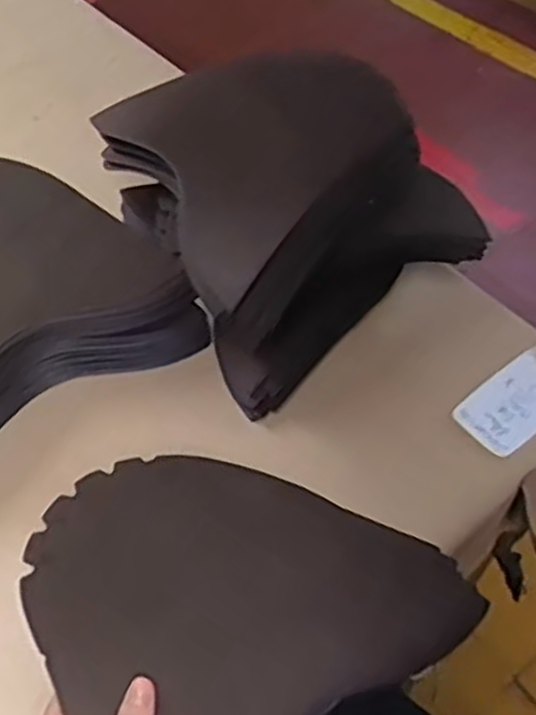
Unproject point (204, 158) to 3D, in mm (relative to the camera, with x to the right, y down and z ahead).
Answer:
(-49, -155, 597)

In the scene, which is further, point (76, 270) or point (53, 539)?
point (76, 270)

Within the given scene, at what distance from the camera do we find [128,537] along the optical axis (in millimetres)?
506

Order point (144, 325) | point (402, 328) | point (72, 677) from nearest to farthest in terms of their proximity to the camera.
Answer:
1. point (72, 677)
2. point (144, 325)
3. point (402, 328)

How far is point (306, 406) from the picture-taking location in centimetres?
62.6

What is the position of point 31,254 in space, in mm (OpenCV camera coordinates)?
(-175, -75, 563)

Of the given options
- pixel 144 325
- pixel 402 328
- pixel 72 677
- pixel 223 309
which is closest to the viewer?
pixel 72 677

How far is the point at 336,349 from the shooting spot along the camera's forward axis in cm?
66.0

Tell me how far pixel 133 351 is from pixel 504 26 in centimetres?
203.2

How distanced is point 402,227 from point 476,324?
120mm

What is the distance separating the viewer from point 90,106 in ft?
2.640

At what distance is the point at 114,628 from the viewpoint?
0.479m

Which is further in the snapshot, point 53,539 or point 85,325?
point 85,325

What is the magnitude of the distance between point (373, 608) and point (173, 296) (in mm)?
249

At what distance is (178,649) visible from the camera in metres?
0.482

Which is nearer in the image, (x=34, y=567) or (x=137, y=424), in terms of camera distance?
(x=34, y=567)

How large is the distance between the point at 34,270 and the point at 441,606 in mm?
349

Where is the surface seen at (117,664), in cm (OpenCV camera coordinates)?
(-8.7, 17.4, 46.9)

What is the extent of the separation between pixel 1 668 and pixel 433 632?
0.260 metres

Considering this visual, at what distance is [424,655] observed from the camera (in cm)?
49.7

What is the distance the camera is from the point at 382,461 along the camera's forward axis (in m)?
0.611

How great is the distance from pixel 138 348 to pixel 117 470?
12.1 centimetres

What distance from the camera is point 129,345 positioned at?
0.618 metres
